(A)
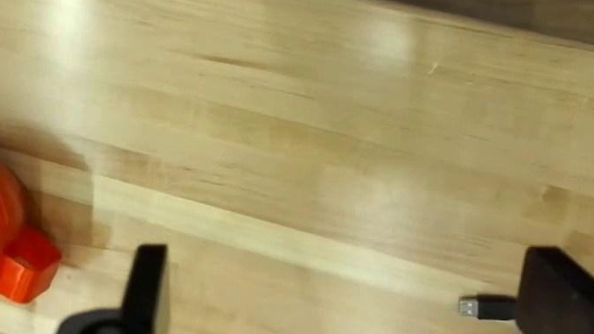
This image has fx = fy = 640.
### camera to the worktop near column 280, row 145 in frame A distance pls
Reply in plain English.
The depth is 48.2 cm.

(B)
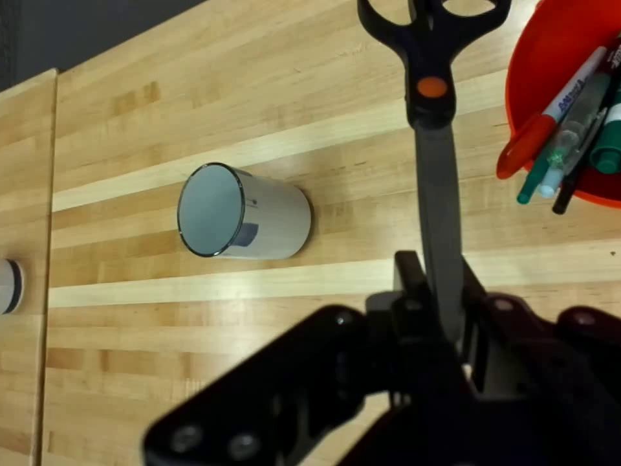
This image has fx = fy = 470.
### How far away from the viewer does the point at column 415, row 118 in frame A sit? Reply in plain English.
The depth is 47.1 cm.

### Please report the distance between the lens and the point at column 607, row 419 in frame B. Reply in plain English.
That's 7.5 cm.

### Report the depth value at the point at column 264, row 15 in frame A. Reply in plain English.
The depth is 47.4 cm.

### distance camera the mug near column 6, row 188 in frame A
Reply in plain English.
45.1 cm from the camera.

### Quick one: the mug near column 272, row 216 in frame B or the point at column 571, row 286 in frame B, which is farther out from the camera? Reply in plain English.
I think the mug near column 272, row 216 in frame B.

